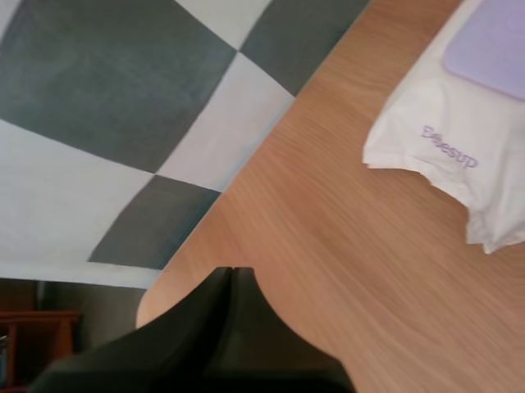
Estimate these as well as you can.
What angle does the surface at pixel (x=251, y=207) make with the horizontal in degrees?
0°
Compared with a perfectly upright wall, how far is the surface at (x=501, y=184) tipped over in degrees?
50°
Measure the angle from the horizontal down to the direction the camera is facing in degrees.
46°
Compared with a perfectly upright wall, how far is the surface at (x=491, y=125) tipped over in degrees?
59°
